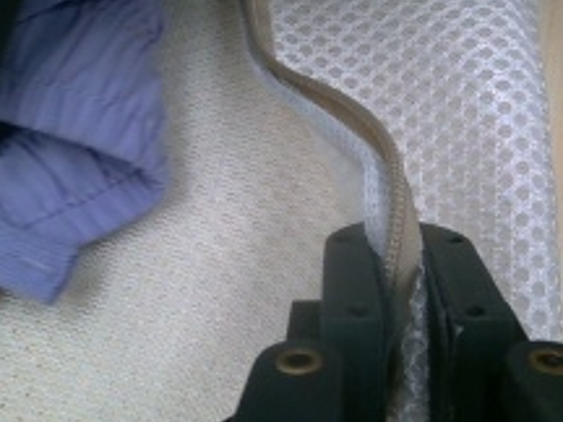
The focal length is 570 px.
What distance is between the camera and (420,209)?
9.8cm

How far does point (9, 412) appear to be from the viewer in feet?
0.346

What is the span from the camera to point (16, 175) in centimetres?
11.9

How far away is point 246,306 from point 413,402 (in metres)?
0.043

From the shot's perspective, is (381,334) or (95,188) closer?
(381,334)

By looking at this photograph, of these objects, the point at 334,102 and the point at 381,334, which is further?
the point at 334,102

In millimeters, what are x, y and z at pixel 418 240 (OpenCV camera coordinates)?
(23, 5, 91)

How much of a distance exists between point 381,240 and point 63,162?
0.069 meters

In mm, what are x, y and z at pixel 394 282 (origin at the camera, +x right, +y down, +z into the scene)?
(18, 11, 88)

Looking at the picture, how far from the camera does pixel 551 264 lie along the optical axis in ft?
0.297

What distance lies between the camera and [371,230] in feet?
0.307

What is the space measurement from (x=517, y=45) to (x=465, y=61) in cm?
1.1

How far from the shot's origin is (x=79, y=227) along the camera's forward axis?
0.386ft

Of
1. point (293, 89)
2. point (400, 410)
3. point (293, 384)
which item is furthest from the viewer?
point (293, 89)

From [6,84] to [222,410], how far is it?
0.248 ft

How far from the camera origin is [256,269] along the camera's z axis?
0.389 ft

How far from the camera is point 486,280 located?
77mm

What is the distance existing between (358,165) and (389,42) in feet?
0.094

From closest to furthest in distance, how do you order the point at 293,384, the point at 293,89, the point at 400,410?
the point at 293,384, the point at 400,410, the point at 293,89

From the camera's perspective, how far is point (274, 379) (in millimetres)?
62

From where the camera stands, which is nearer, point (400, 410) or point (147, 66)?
point (400, 410)

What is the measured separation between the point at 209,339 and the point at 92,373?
0.073 feet

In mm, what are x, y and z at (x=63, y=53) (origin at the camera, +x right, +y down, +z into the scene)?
(-44, -32, 122)
